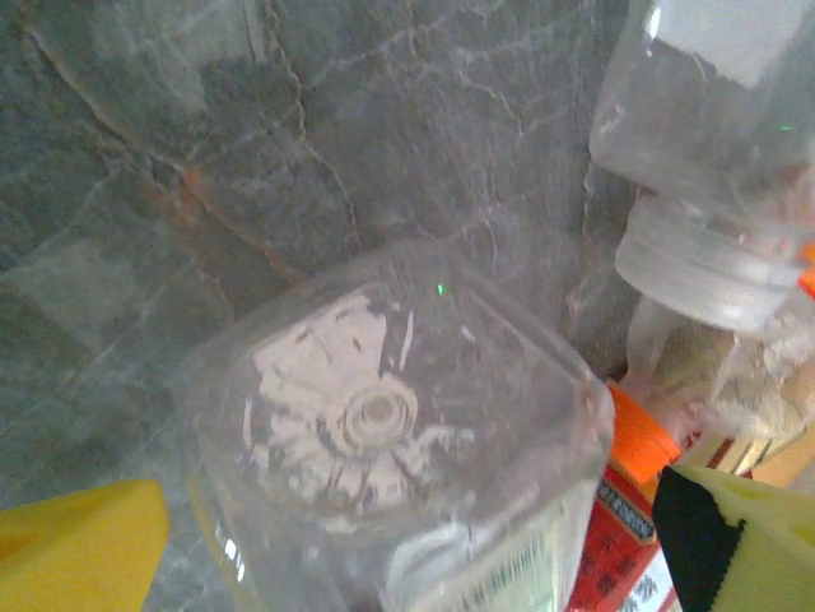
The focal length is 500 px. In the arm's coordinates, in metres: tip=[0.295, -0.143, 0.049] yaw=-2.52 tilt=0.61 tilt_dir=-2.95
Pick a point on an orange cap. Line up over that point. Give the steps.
Orange cap: pixel (636, 432)
Spot straight below the gripper: (407, 492)
Gap right in the image ~ 0.085 m
Gap up in the image ~ -0.045 m (measured parallel to the ground, though from here the point appears above the landing spot)
Image right, in the arm's axes = (cos(yaw), sin(yaw)) = (cos(-2.52), sin(-2.52)) = (-0.813, -0.582)
Image up, in the arm's axes = (-sin(yaw), cos(yaw)) = (0.582, -0.813)
Move = gap right * image right + gap up * image up = 0.085 * (-0.813, -0.582) + (-0.045) * (0.582, -0.813) = (-0.095, -0.013) m
Target = tip + move = (0.295, -0.143) + (-0.095, -0.013) = (0.200, -0.156) m
Length of the move = sqrt((-0.095)**2 + (-0.013)**2) = 0.096 m
Lined up before the move (within 0.02 m)? 0.096 >= 0.02, so no
